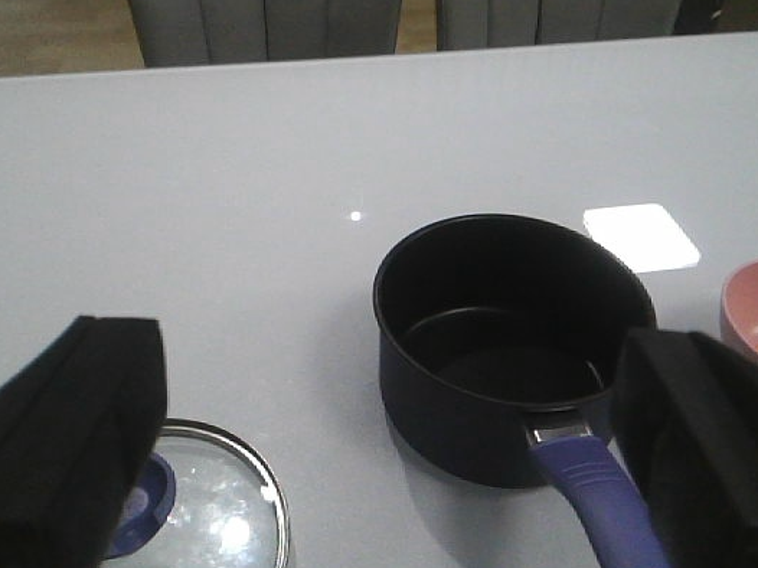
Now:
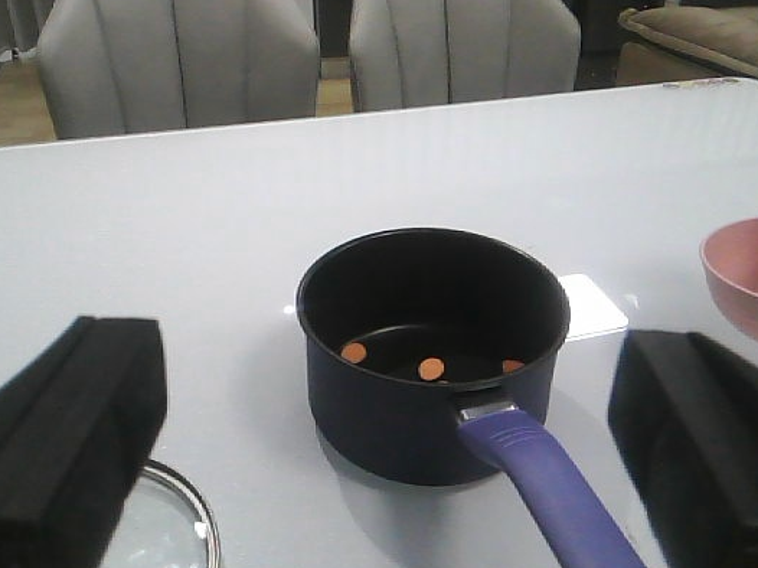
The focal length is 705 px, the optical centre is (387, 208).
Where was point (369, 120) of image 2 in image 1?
[451, 61]
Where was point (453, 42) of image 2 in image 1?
out of view
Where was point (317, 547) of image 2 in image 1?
[381, 534]
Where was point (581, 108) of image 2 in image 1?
[683, 56]
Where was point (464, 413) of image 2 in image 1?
[536, 433]
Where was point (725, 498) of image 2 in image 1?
on the gripper
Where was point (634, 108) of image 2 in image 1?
[743, 59]
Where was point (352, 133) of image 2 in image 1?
[434, 74]
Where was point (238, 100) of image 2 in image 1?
[319, 18]
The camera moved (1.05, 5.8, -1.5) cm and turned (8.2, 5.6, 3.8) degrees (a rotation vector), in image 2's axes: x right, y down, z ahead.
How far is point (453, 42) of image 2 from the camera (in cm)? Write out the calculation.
Match in image 1: out of view, so can't triangulate
Depth ~ 147.3 cm
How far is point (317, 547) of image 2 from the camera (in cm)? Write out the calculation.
Match in image 1: (381, 534)
Lens distortion: small
Corrected for the turn = (381, 534) rotated by (-8.2, -5.6, -3.8) degrees = (336, 670)
Disparity in y = 670 - 547 = 123 px
Pixels from centre = 670 - 208 = 462 px
Depth = (focal length * move down - pixels from centre * move ahead) / disparity = (705 * 5.8 - 462 * (-1.5)) / 123 = (4089 - (-693)) / 123 = 4782 / 123 = 38.9 cm
